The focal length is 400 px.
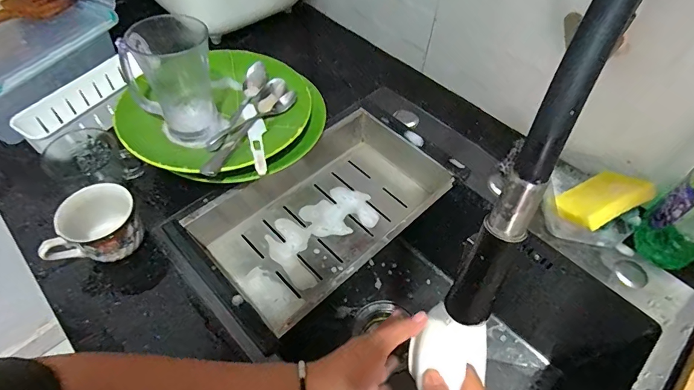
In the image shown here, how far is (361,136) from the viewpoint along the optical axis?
655mm

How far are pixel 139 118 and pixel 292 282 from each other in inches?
11.72

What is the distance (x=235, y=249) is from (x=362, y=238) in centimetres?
17.4

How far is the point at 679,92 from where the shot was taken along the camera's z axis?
1.506 feet

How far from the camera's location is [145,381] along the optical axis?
1.064 feet

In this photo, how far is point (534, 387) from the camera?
1.934 ft

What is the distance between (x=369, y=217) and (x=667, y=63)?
0.394 metres

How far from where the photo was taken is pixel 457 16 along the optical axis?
612mm

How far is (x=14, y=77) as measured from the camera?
52.6 centimetres

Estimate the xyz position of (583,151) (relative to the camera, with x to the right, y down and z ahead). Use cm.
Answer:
(32.9, -6.1, 56.3)

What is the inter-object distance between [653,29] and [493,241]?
1.163ft

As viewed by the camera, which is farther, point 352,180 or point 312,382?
point 352,180

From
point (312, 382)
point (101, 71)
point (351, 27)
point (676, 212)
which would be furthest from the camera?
point (351, 27)

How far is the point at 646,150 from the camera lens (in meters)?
0.512

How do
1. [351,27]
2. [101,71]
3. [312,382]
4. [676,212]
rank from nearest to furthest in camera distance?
[312,382], [676,212], [101,71], [351,27]

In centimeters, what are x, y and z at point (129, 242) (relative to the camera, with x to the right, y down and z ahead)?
(-24.3, 5.4, 45.2)

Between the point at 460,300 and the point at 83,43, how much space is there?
619mm

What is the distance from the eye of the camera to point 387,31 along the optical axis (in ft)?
2.331

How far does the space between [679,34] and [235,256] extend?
0.573m

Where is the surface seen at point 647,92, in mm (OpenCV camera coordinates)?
(357, -122, 481)

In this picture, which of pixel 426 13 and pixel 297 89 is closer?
pixel 297 89

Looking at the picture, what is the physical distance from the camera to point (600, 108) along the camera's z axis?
20.59 inches

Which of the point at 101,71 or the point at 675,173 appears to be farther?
the point at 101,71
